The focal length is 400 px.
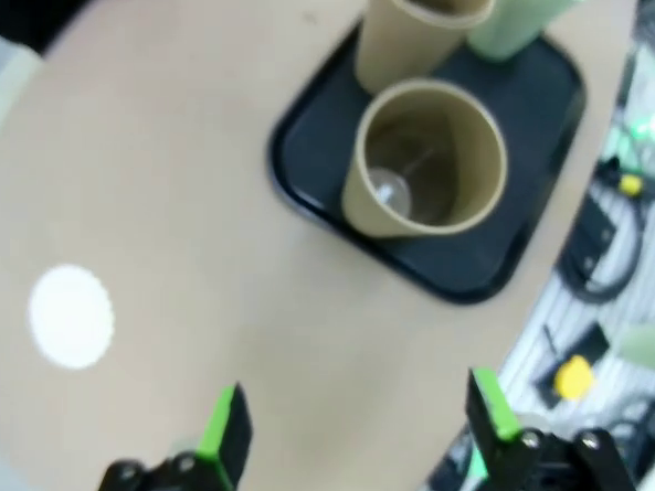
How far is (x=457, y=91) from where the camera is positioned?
210 mm

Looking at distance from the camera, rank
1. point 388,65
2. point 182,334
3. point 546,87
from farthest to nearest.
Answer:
point 546,87 > point 182,334 > point 388,65

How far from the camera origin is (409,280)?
1.197 feet

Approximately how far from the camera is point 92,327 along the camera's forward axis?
1.104 feet

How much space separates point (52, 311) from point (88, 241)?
3.30 inches

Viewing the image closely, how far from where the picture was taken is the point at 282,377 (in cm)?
35.1

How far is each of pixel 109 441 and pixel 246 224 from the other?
26.3cm

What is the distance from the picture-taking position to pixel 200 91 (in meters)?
0.357

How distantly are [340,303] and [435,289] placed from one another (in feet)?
0.288

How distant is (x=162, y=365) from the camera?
1.120 feet

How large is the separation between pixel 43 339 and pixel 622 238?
81.9 cm

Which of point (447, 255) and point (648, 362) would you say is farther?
point (648, 362)

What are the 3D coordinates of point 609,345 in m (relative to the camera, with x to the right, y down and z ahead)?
(0.452, 0.161, 0.523)

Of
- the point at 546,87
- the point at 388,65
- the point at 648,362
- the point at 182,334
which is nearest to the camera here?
the point at 388,65

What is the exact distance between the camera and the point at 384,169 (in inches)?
14.34

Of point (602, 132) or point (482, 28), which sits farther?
point (602, 132)

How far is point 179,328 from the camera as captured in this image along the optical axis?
0.345 metres

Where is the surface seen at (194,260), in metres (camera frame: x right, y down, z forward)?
(-0.119, 0.014, 0.349)

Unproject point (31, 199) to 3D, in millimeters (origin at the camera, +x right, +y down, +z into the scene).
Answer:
(-305, -48, 336)

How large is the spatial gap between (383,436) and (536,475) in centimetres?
30.0

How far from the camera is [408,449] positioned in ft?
1.169

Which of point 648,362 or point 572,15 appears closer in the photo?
point 572,15

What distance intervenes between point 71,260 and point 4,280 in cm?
9.5
